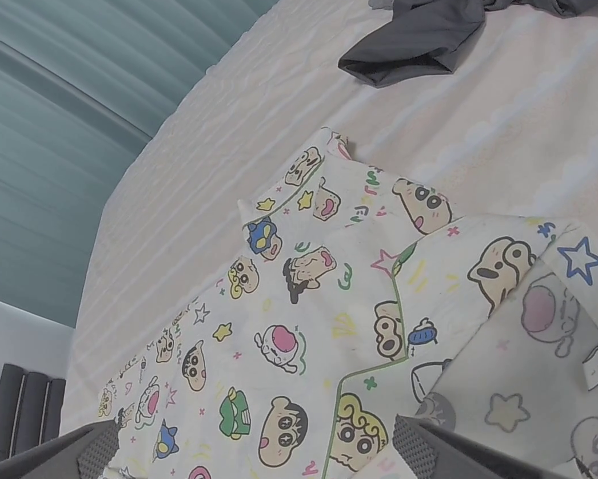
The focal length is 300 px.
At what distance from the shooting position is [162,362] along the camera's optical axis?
32.9 centimetres

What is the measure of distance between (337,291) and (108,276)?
0.689 metres

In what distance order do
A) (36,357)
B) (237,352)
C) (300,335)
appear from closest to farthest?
(300,335)
(237,352)
(36,357)

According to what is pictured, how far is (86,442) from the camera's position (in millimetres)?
57

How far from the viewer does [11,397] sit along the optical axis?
1.136 m

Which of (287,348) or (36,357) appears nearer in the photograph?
(287,348)

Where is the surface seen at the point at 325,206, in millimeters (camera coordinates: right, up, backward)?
(22, 27, -245)

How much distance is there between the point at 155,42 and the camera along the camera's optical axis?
1068 mm

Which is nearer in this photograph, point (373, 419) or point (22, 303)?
point (373, 419)

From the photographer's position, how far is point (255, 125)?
490 mm

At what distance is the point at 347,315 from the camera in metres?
0.211

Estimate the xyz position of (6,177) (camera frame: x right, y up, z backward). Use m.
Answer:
(-1.520, 0.392, -1.091)

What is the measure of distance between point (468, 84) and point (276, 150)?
24.3 centimetres

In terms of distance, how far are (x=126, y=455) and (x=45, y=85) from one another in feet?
4.970

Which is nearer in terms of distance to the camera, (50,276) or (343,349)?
(343,349)

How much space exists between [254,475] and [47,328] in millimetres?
2459

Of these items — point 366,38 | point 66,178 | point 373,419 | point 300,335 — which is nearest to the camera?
point 373,419

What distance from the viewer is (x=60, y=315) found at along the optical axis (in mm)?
1770

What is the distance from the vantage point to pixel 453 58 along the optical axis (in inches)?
10.31

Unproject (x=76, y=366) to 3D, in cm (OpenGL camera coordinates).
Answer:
(-54.2, -30.5, -55.4)

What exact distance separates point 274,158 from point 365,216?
20.2 centimetres

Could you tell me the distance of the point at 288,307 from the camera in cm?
25.3

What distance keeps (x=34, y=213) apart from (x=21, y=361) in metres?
1.062
